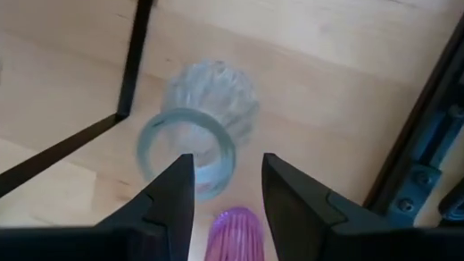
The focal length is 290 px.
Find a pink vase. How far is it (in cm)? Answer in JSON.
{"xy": [235, 249], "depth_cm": 18.8}
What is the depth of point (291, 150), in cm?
21.7
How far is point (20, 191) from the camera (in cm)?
26.7
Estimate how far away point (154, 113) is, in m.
0.226
